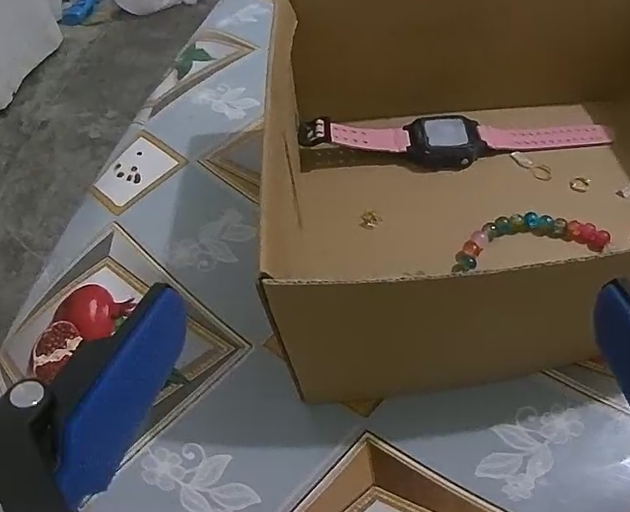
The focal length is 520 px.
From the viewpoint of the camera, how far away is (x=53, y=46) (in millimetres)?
1404

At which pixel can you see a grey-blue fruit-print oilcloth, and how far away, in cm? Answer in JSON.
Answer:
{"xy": [388, 501], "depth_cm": 21.5}

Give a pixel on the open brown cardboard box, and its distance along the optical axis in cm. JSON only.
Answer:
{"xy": [472, 325], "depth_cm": 18.3}

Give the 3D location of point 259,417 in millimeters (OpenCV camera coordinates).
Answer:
(-29, 81, 248)

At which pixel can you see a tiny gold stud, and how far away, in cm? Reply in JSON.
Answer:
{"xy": [369, 218], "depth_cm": 31.4}

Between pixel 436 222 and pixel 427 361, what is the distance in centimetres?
12.1

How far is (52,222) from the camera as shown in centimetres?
99.5

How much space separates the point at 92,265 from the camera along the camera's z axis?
31.3cm

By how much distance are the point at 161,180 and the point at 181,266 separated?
0.078 meters

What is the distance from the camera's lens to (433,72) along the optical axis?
0.338 meters

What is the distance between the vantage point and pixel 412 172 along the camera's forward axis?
333 mm

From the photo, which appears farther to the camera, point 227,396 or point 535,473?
point 227,396

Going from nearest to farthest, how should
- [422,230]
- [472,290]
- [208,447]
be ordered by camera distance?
[472,290]
[208,447]
[422,230]

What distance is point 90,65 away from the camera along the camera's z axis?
1.341 metres

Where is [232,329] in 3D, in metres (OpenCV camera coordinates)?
(-0.046, 0.041, 0.280)

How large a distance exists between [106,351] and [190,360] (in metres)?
0.185

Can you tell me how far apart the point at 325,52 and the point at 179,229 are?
0.152 meters

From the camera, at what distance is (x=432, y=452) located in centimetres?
22.7

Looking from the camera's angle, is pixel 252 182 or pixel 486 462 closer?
pixel 486 462

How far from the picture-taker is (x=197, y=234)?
321 millimetres
